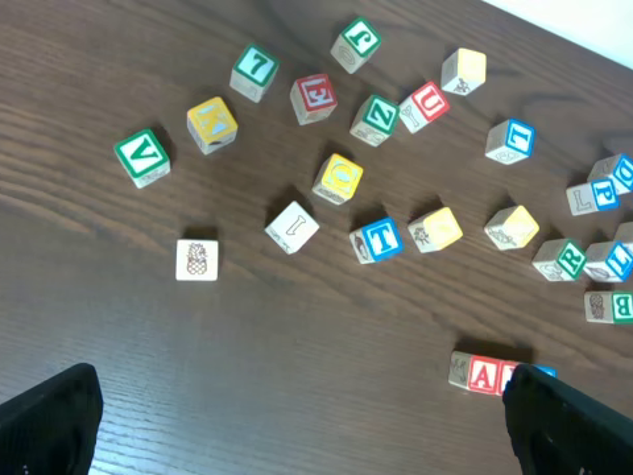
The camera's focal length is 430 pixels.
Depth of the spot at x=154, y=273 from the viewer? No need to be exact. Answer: Approximately 13in.
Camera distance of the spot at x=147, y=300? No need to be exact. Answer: 13in.
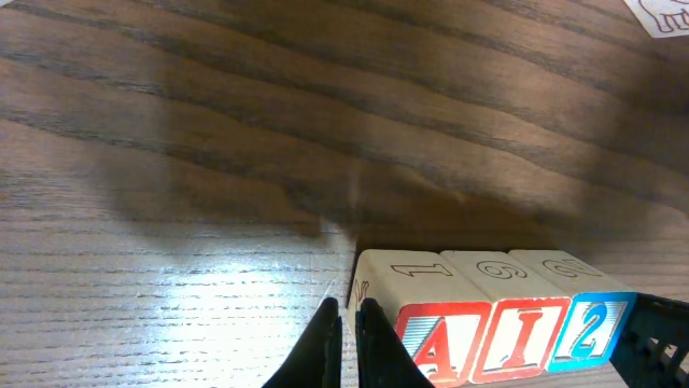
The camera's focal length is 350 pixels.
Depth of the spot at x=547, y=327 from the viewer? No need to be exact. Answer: Approximately 4in.
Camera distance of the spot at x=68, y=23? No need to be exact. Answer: 3in.
